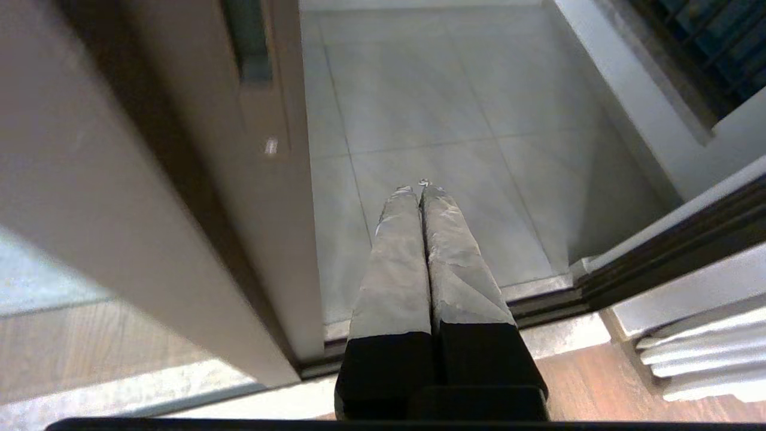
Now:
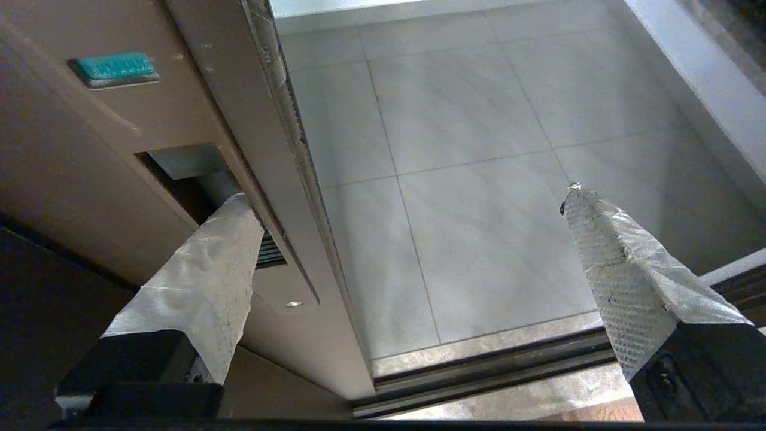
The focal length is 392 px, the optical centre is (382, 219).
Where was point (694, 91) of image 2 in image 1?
[615, 96]
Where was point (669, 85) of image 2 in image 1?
[595, 89]
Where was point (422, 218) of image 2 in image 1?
[374, 195]
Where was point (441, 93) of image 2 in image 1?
[395, 80]
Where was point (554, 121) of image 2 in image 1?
[497, 113]
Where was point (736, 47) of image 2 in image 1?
[647, 58]
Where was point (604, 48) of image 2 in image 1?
[542, 52]
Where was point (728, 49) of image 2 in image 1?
[641, 60]
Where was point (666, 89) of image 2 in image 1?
[593, 92]
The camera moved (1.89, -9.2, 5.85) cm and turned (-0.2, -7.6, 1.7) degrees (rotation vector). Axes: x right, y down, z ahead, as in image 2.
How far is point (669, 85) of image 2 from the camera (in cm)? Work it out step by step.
Match in image 1: (595, 89)
Lens distortion: small
Corrected for the turn = (595, 89) rotated by (0.2, 7.6, -1.7) degrees = (664, 68)
Parallax in y = 68 - 85 = -17 px
Pixels from centre = 68 - 219 = -151 px
Depth = (focal length × move down - pixels from centre × move ahead) / parallax = (392 × (-9.2) - (-151) × 5.85) / (-17) = (-3606.4 - (-883.35)) / (-17) = -2723.05 / (-17) = 160.2 cm
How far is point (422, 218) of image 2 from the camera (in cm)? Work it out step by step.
Match in image 1: (374, 195)
Lens distortion: small
Corrected for the turn = (374, 195) rotated by (0.2, 7.6, -1.7) degrees = (425, 193)
Parallax in y = 193 - 218 = -25 px
Pixels from centre = 193 - 219 = -26 px
Depth = (focal length × move down - pixels from centre × move ahead) / parallax = (392 × (-9.2) - (-26) × 5.85) / (-25) = (-3606.4 - (-152.1)) / (-25) = -3454.3 / (-25) = 138.2 cm
